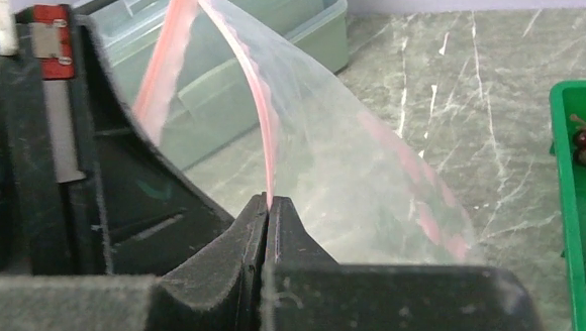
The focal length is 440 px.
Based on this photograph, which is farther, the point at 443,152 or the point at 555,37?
the point at 555,37

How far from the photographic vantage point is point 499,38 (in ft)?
2.026

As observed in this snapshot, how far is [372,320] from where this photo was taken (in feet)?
0.105

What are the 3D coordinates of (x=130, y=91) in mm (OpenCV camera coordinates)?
(-196, -90, 525)

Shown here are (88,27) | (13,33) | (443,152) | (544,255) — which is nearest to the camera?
(13,33)

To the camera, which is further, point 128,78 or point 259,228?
point 128,78

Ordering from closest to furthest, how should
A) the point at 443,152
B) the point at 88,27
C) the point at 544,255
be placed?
the point at 88,27, the point at 544,255, the point at 443,152

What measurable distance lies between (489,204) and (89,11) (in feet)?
1.751

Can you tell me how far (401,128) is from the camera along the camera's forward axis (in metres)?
0.578

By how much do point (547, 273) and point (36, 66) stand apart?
0.462 m

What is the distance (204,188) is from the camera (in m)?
0.617

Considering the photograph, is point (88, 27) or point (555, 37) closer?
point (88, 27)

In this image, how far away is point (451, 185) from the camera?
511 millimetres

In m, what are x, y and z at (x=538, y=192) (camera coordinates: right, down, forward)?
(0.266, 0.029, 0.476)

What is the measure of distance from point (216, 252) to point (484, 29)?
65.5 cm

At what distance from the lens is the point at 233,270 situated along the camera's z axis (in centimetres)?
8.3

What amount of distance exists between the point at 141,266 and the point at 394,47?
590 millimetres

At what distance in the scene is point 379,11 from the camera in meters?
0.727

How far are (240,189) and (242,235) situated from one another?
19.50 inches

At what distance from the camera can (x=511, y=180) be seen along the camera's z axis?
493 millimetres

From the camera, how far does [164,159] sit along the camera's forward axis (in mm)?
170

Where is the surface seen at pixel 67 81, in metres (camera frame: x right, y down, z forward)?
(-0.064, -0.024, 0.122)
